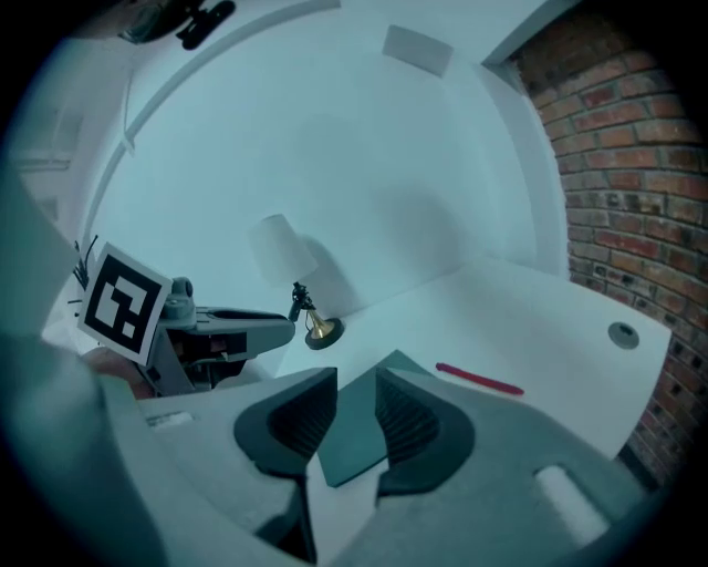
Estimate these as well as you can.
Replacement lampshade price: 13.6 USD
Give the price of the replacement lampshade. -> 13.6 USD
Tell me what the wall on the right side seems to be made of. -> It seems to be made of bricks.
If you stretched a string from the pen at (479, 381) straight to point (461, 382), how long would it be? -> Around 1.1 inches.
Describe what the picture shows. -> A fisheye view past two dark gripper fingers shows a white table with a lamp, a flat dark green item and a thin red object, with another gripper bearing a black-and-white marker on the left.
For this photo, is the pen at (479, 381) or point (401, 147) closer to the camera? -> The pen at (479, 381).
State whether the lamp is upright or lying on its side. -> The lamp is standing upright.
